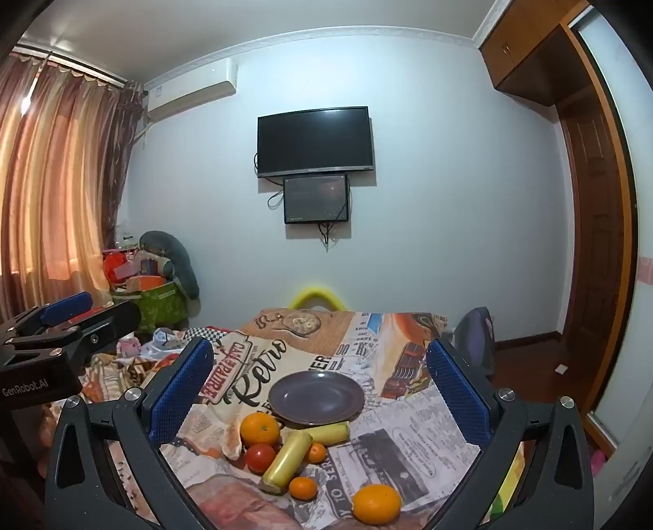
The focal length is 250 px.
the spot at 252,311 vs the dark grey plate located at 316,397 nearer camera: dark grey plate located at 316,397
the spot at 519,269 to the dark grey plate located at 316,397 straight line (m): 1.748
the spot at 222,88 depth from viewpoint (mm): 1417
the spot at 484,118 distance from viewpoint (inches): 52.2
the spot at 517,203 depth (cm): 138.9
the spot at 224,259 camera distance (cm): 165.2
